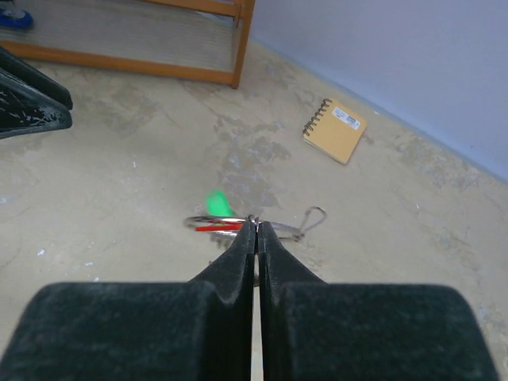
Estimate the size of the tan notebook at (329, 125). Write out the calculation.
Real size ≈ 8.4 cm
Edge pixels: (314, 116), (357, 143)
Size in pixels = sqrt((357 - 314)^2 + (143 - 116)^2) = 51 px
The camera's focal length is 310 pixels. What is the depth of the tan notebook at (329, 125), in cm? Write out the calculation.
Depth = focal length * real size / size in pixels = 310 * 8.4 / 51 = 51.1 cm
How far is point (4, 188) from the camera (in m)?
0.38
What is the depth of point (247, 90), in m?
0.52
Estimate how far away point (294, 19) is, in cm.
54.7
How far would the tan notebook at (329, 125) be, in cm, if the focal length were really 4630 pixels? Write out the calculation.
Depth = focal length * real size / size in pixels = 4630 * 8.4 / 51 = 762.6 cm
